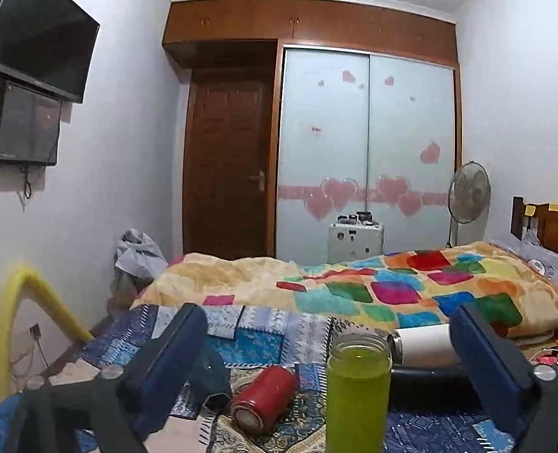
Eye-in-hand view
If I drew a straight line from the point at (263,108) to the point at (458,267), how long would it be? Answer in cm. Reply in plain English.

The Euclidean distance from the point at (263,108) to the point at (458,267) measures 232.1 cm.

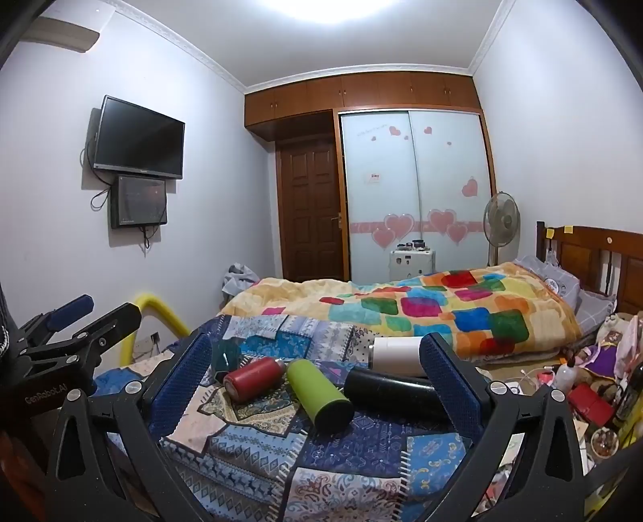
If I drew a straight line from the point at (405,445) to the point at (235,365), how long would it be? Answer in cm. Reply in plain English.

The Euclidean distance from the point at (405,445) to the point at (235,365) measures 36.6 cm.

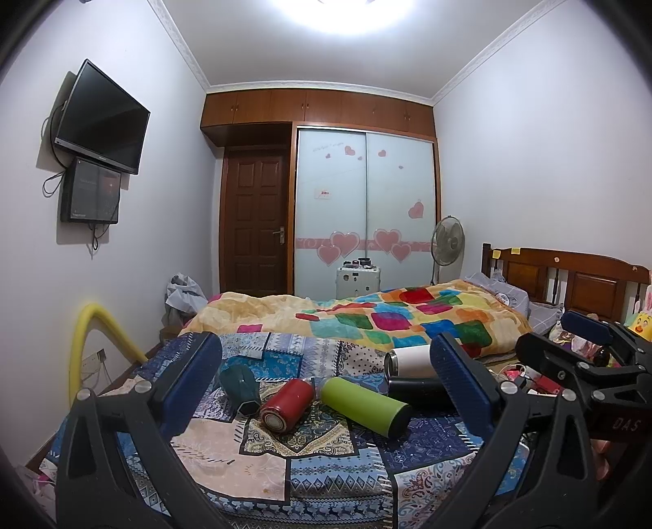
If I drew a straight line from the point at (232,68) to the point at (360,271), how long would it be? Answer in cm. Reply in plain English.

The Euclidean distance from the point at (232,68) to the point at (360,271) measures 228.9 cm.

